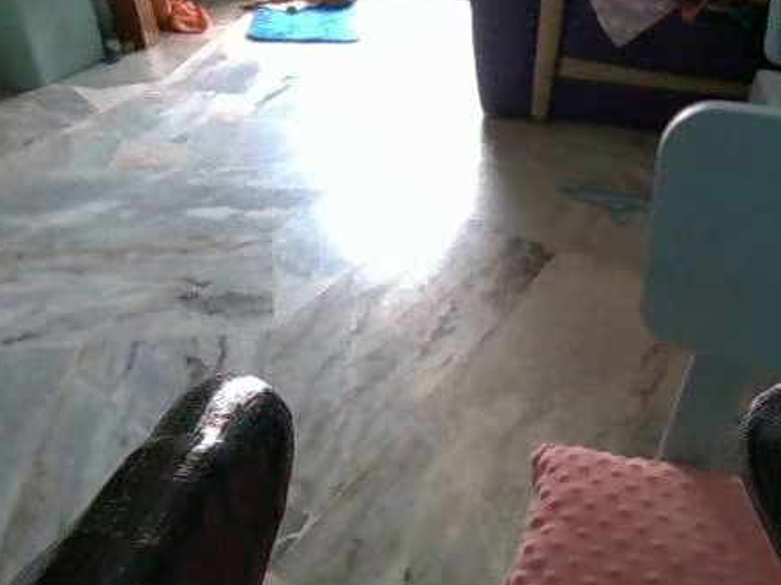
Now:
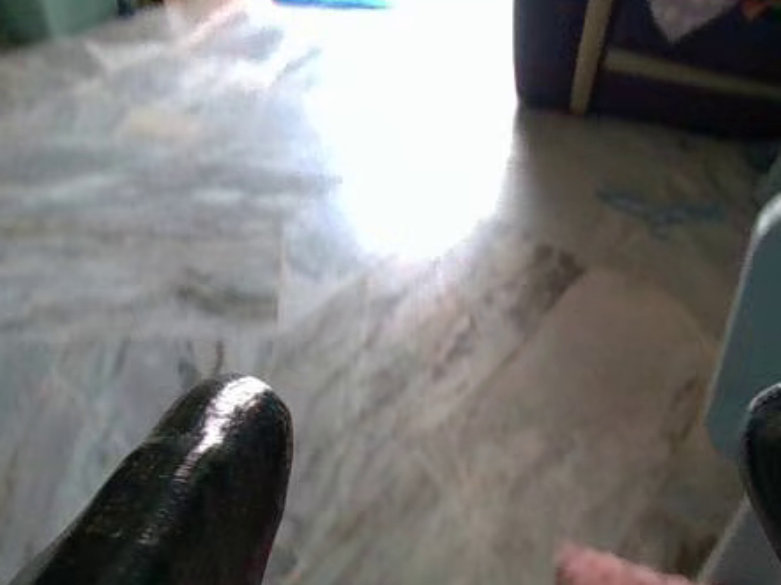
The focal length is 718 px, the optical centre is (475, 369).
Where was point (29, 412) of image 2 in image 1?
[51, 408]
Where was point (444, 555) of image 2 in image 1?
[440, 504]
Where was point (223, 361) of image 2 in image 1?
[226, 353]
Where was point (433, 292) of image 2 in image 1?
[416, 283]
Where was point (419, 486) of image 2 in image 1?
[414, 448]
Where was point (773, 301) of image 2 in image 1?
[678, 197]
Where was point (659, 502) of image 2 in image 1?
[633, 448]
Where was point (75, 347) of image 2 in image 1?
[88, 350]
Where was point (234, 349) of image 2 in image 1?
[235, 342]
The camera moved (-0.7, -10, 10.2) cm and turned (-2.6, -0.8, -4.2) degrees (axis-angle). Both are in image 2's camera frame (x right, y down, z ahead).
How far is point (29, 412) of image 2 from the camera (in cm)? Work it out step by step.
Same point in image 1: (51, 408)
Lens distortion: small
With the camera's turn undone = (51, 408) rotated by (2.6, 0.8, 4.2) degrees = (64, 345)
Shift in y = 345 - 412 = -67 px
Pixels from centre = 345 - 369 = -24 px
Depth = (focal length × move down - pixels from centre × move ahead) / shift = (718 × (-10) - (-24) × 10.2) / (-67) = (-7180 - (-244.8)) / (-67) = -6935.2 / (-67) = 103.5 cm
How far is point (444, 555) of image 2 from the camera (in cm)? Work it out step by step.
Same point in image 1: (440, 504)
Lens distortion: small
With the camera's turn undone = (440, 504) rotated by (2.6, 0.8, 4.2) degrees = (442, 468)
Shift in y = 468 - 555 = -87 px
Pixels from centre = 468 - 369 = 99 px
Depth = (focal length × move down - pixels from centre × move ahead) / shift = (718 × (-10) - 99 × 10.2) / (-87) = (-7180 - 1009.8) / (-87) = -8189.8 / (-87) = 94.1 cm
